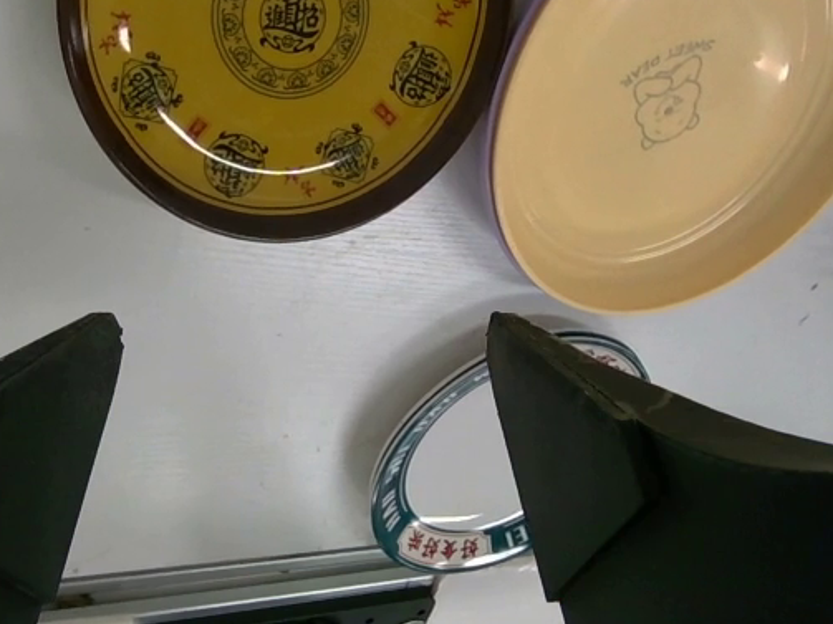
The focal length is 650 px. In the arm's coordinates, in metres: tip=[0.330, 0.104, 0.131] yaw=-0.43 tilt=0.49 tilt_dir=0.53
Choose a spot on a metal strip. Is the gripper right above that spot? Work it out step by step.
Metal strip: pixel (239, 578)
Going straight down, the gripper lands at: (228, 182)
Error right in the image ≈ -0.008 m
Error up in the image ≈ -0.262 m
Image right, in the arm's axes = (cos(yaw), sin(yaw)) = (cos(-0.43), sin(-0.43)) = (0.909, -0.417)
Image up, in the arm's axes = (-sin(yaw), cos(yaw)) = (0.417, 0.909)
Move = error right * image right + error up * image up = -0.008 * (0.909, -0.417) + (-0.262) * (0.417, 0.909) = (-0.117, -0.235) m
Target = tip + move = (0.330, 0.104) + (-0.117, -0.235) = (0.213, -0.131) m
Length of the move = sqrt((-0.117)^2 + (-0.235)^2) = 0.263 m
Lined up (within 0.02 m)? 0.263 >= 0.02, so no
